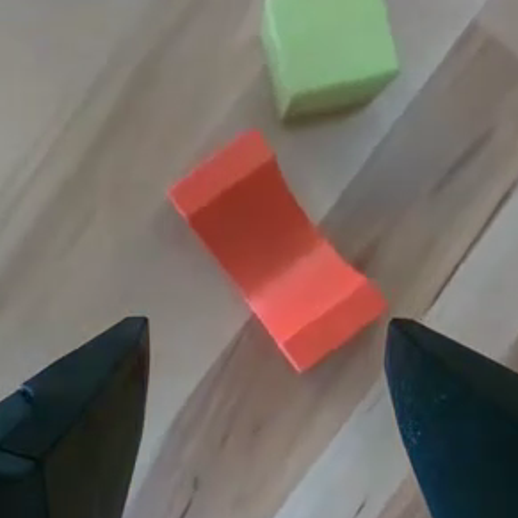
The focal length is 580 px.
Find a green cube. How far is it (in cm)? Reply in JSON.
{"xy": [324, 34], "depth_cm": 15.5}
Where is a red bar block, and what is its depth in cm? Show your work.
Pixel: (314, 298)
Edge pixels: (208, 159), (345, 341)
Size in pixels = sqrt((345 - 208)**2 + (341 - 159)**2) = 228 px
Actual size ~ 6.1 cm
Depth = focal length * actual size / size in pixels = 580 * 6.1 / 228 = 15.5 cm
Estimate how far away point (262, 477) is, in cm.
18.1
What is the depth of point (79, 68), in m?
0.18
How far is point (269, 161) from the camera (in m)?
0.16
